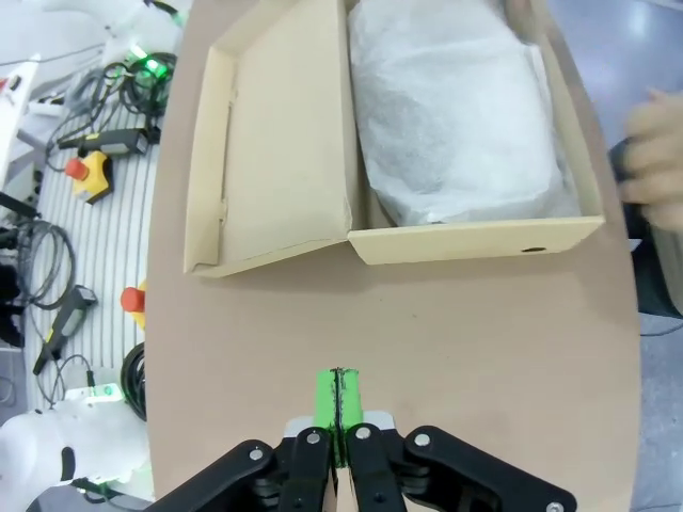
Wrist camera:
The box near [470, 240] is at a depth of 32 cm.
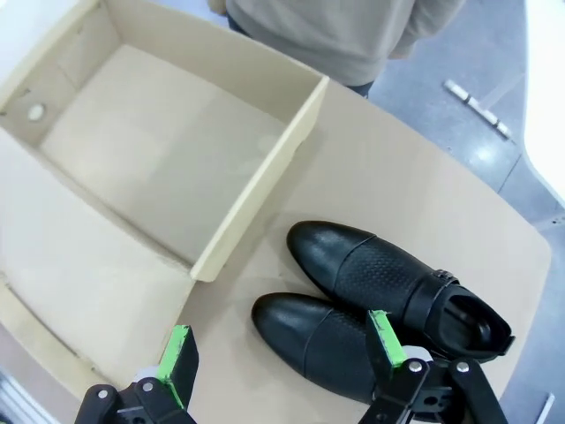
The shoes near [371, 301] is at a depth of 29 cm.
